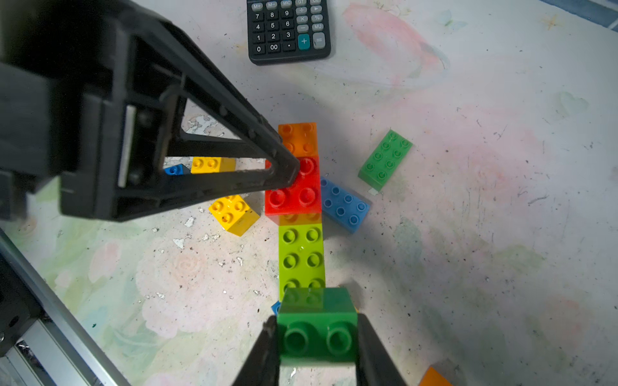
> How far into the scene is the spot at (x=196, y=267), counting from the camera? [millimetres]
In this image, the depth of the spot at (x=196, y=267) is roughly 248mm.
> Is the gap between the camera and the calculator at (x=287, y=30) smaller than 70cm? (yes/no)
Yes
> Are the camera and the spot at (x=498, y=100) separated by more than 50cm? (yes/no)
No
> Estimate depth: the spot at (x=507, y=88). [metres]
From the lens, the spot at (x=507, y=88) is about 0.302m away.
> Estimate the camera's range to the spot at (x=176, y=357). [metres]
The spot at (x=176, y=357) lies at roughly 0.224m from the camera.
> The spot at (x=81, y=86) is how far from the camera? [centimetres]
From where the picture was taken, the spot at (x=81, y=86) is about 6.4cm away.
